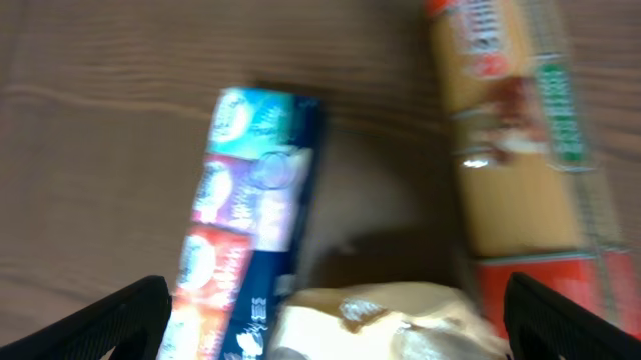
depth of the point at 1,159: 0.351 meters
the point at 204,260 vs the point at 202,157 closest: the point at 204,260
the point at 390,289 depth (from camera): 0.217 meters
estimated depth of the point at 384,104: 0.271 meters
the point at 464,308 z-depth: 0.204 meters
the point at 371,107 depth estimate: 0.273 meters
